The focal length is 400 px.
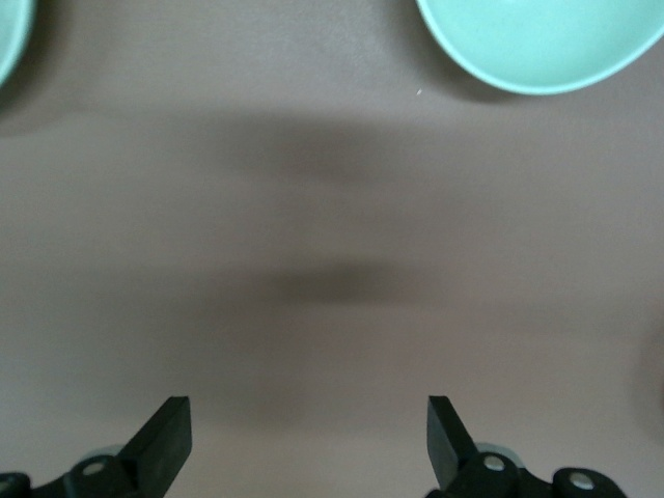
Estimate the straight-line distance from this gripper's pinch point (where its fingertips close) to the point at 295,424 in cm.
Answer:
19.0

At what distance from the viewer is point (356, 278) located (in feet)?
0.94

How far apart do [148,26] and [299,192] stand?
12.6 cm

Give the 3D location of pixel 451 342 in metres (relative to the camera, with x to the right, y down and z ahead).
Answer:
(0.089, 0.069, 0.308)

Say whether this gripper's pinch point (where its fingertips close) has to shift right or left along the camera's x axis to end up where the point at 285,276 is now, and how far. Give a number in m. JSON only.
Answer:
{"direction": "left", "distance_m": 0.024}

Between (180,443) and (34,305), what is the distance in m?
0.22

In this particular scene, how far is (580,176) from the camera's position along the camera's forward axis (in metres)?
0.26

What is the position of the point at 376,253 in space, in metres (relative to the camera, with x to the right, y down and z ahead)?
(0.028, 0.000, 0.279)

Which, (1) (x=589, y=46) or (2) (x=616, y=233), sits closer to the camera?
(1) (x=589, y=46)

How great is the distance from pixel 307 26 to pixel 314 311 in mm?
184

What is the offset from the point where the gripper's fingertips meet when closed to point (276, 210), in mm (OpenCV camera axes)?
(-28, -91, 101)

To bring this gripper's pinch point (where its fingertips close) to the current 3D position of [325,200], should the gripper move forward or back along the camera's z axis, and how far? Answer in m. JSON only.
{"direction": "forward", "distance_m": 0.100}

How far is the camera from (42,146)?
0.25m

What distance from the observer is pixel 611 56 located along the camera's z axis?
7.79 inches

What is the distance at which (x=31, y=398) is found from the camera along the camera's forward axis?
321 millimetres

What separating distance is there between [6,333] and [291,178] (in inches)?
9.65

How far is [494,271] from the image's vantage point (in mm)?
286

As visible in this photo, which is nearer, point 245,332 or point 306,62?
point 306,62

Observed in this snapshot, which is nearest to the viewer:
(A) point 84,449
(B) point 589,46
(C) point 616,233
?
(B) point 589,46

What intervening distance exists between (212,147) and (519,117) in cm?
19.2

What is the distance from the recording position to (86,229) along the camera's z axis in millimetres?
268

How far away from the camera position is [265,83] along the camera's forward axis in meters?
0.24

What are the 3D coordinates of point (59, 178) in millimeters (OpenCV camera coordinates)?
(-177, -48, 255)

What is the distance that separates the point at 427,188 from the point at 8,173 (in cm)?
26.9

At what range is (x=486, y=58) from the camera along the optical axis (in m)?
0.22

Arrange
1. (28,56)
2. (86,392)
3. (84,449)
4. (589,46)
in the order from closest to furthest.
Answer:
(589,46)
(28,56)
(86,392)
(84,449)

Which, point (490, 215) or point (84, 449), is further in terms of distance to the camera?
point (84, 449)
